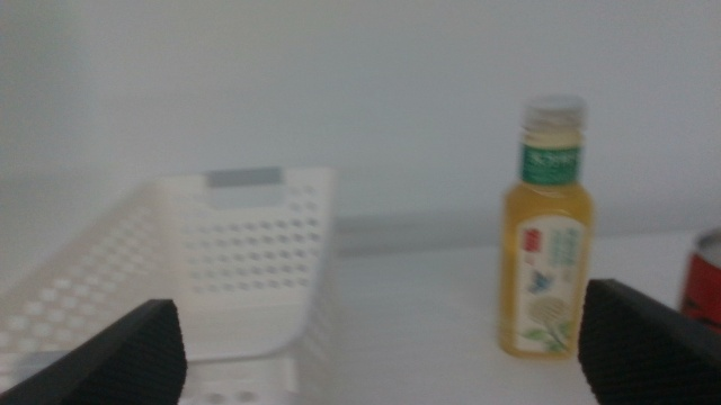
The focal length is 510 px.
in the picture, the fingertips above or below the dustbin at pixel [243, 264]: below
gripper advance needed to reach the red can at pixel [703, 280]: 12 centimeters
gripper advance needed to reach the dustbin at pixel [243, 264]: 34 centimeters
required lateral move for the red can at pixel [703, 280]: right
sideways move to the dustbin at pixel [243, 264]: left 12 centimeters
